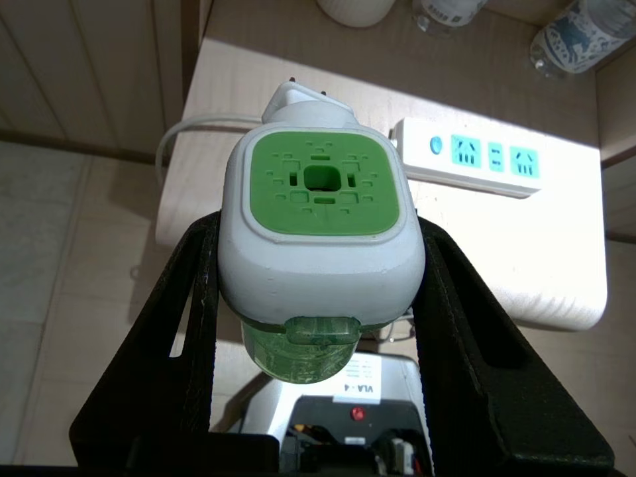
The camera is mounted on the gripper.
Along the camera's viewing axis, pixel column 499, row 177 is 45.0 cm out.
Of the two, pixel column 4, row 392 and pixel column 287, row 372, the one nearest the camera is pixel column 287, row 372.
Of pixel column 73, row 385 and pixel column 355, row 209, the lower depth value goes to pixel column 355, row 209.
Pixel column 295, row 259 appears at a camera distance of 9.6 cm.
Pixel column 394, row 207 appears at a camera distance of 10.4 cm.
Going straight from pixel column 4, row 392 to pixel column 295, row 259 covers 116.3 cm.
